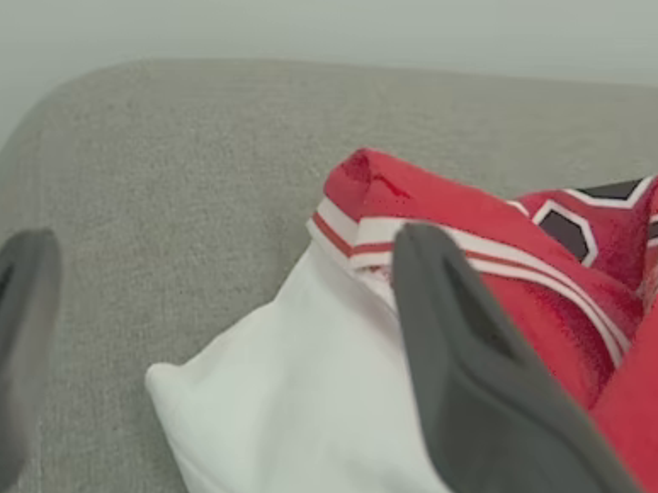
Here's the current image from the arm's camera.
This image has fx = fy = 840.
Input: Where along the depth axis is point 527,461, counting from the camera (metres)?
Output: 0.080 metres
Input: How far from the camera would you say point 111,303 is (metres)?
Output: 0.312 metres
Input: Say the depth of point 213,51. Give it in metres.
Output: 0.694 metres
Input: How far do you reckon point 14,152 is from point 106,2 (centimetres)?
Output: 26.3 centimetres
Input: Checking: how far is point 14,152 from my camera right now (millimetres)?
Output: 423 millimetres
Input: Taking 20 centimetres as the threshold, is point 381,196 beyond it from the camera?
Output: Yes
